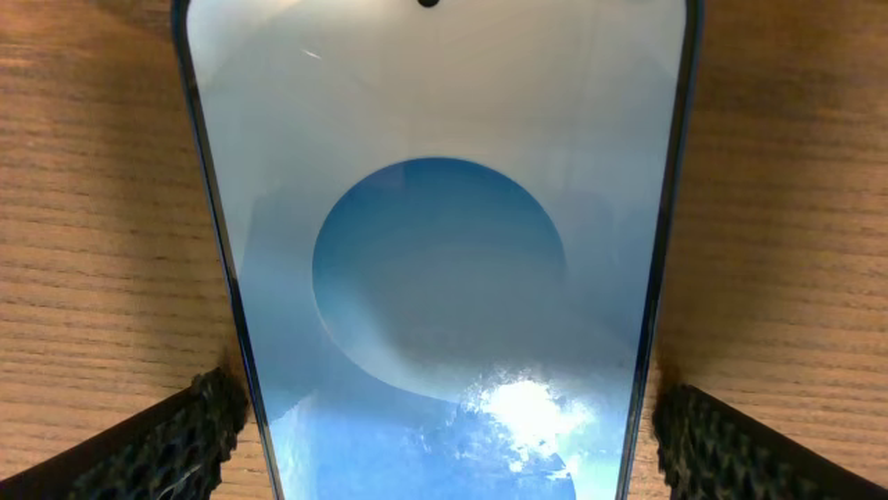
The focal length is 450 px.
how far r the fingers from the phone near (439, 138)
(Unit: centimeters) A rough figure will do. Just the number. 6
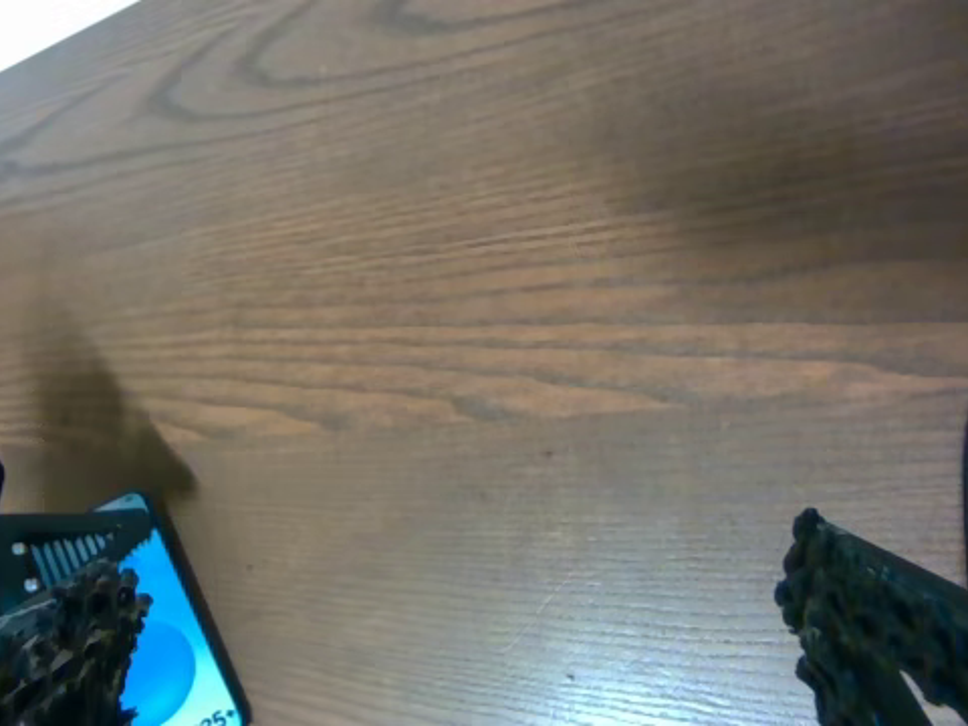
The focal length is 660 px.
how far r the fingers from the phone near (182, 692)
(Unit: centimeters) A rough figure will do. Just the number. 32
